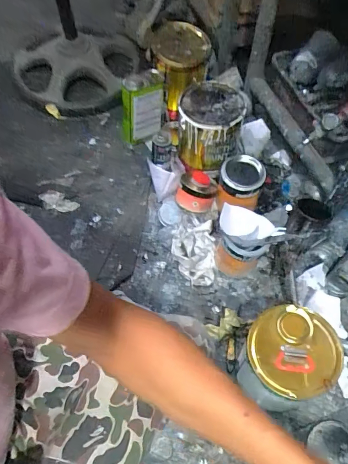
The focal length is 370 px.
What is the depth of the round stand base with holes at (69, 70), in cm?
120.7
